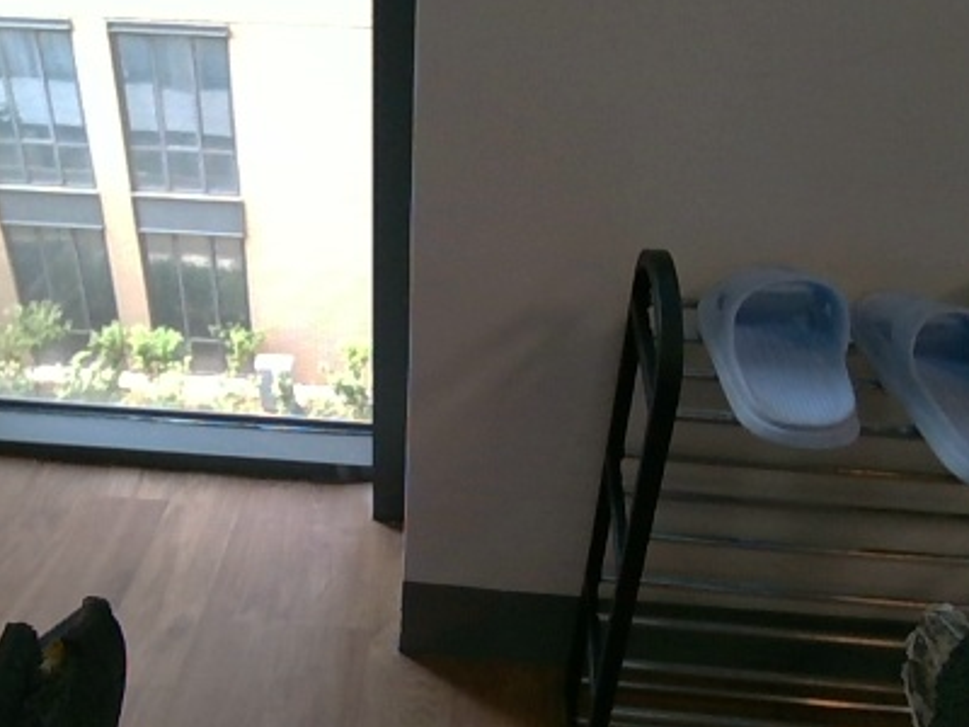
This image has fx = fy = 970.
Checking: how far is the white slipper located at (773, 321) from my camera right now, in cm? 70.2 centimetres.
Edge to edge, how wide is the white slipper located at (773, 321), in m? Approximately 0.092 metres.
